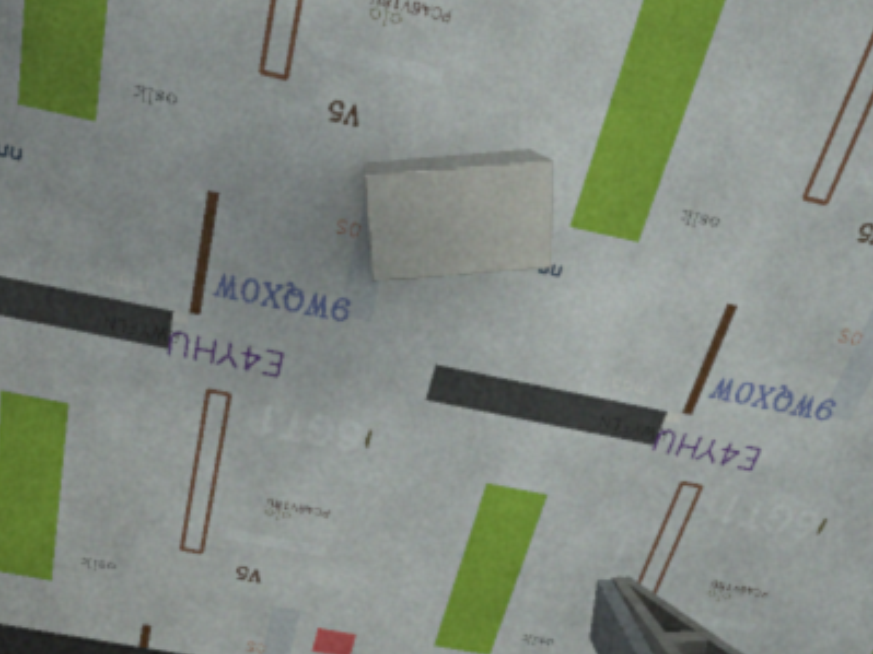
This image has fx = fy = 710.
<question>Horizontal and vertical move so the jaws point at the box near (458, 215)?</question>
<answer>6.8 cm right, 0.6 cm up.</answer>
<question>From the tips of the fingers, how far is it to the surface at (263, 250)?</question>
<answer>Approximately 28.3 cm.</answer>
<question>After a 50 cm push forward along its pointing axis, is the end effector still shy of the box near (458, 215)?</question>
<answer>Nope.</answer>
